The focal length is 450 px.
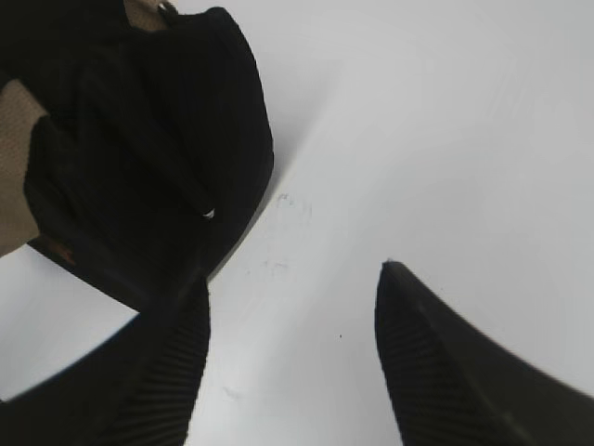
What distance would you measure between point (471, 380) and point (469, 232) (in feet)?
0.986

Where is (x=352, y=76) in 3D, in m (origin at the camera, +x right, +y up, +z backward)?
(0.047, 0.115, -0.406)

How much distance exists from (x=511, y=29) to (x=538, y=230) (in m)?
0.193

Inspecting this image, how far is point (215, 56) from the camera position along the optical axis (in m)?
0.222

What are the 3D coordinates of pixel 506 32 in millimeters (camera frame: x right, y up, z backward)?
(189, 158, -420)

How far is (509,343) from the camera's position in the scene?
1.065 ft

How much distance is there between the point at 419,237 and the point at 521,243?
0.077 metres

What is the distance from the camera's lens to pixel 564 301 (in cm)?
33.4

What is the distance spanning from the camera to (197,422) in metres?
0.310

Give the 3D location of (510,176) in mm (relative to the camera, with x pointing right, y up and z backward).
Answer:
(170, 24, -370)

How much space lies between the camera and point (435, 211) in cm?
36.0

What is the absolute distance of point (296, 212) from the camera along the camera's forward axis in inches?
14.26

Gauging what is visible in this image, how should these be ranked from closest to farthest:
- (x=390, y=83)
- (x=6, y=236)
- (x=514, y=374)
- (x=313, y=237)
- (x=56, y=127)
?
(x=514, y=374)
(x=56, y=127)
(x=6, y=236)
(x=313, y=237)
(x=390, y=83)

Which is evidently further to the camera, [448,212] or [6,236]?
[448,212]

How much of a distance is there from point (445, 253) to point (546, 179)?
10.5cm

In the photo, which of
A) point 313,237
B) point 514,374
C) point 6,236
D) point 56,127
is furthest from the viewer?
point 313,237

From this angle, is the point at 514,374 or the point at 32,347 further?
the point at 32,347

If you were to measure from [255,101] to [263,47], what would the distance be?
17.4 centimetres

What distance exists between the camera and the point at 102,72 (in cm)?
19.9

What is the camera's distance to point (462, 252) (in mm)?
348

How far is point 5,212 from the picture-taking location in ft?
0.779

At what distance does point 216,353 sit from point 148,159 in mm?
160

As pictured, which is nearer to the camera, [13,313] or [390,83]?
[13,313]
